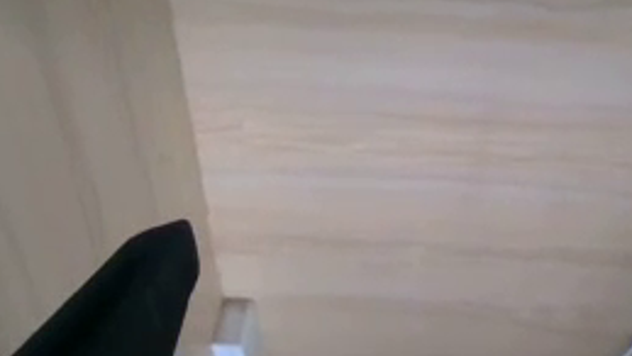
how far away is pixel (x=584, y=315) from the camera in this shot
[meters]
1.109 meters
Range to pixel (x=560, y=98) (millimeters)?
892 millimeters
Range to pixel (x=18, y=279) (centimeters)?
54.7 centimeters
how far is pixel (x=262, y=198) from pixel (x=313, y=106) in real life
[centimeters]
15.2 centimeters
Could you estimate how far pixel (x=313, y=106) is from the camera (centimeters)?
93.2 centimeters
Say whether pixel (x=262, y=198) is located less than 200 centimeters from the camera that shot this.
Yes
